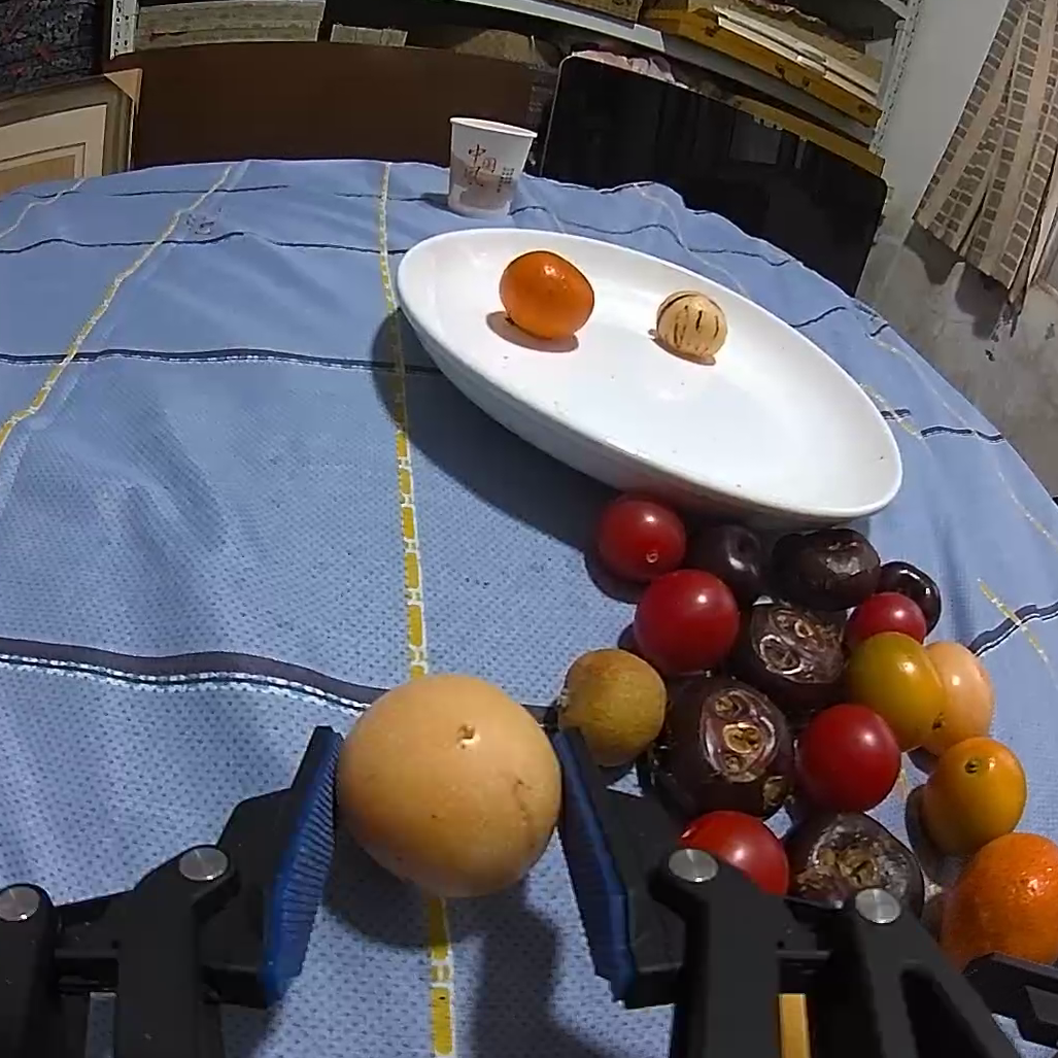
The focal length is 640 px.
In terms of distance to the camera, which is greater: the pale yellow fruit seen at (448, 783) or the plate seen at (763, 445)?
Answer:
Probably the plate.
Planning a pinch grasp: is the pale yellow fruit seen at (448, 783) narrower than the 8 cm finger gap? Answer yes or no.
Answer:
Yes
